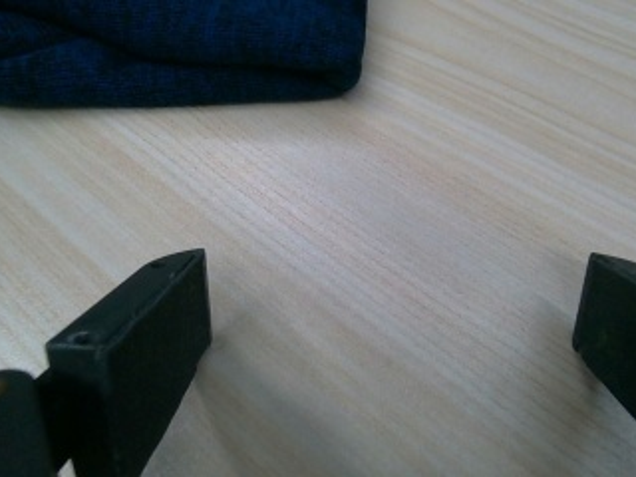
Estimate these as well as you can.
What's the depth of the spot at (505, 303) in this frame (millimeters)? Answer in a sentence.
The z-distance from the camera to the spot at (505, 303) is 107 mm.

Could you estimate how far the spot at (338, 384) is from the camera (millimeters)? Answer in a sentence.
In camera coordinates, the spot at (338, 384) has a depth of 101 mm.

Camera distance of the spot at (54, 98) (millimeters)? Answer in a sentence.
The camera sees the spot at (54, 98) at a depth of 143 mm.

